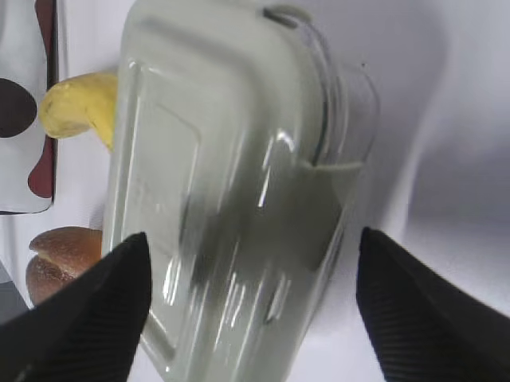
end effector approach distance the bread at pixel (59, 255): 12.8 cm
alignment offset from the gripper axis to the lunch box at pixel (224, 160): 0.8 cm to the left, then 3.2 cm up
the bread at pixel (59, 255) offset left or right of the jaws: 13.1 cm to the left
